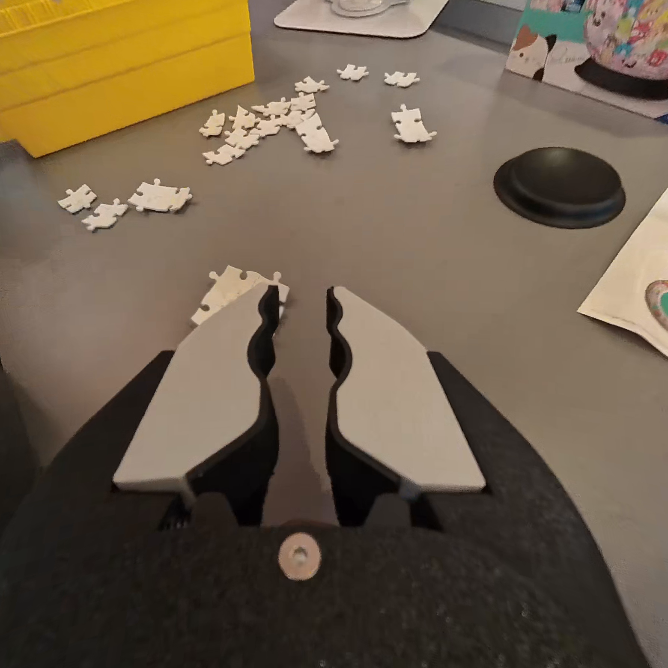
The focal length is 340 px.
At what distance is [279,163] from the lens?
1.039 ft

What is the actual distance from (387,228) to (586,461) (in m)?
0.187

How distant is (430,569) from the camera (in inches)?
2.01

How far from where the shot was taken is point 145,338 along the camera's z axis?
223 mm

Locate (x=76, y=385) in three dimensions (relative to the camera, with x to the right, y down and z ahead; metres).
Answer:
(-0.166, 0.032, 0.207)

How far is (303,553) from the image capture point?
5.3cm

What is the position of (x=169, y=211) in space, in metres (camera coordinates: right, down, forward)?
(-0.147, -0.109, 0.286)

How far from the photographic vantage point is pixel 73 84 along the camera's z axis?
301 millimetres

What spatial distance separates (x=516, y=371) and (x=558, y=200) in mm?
143

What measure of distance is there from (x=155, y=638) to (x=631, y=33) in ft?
1.565

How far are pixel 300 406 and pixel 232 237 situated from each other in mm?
152

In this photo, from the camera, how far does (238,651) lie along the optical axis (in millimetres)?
42

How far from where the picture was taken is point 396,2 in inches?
19.06

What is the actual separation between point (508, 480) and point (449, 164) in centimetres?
30.6

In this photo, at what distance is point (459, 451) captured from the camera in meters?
0.072

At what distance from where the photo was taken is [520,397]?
203 millimetres

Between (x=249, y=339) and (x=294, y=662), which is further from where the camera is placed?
(x=249, y=339)

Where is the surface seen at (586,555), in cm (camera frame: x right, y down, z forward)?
(3.8, 3.4, 5.9)

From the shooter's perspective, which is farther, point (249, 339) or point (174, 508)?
point (249, 339)

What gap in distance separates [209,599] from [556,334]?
234 mm
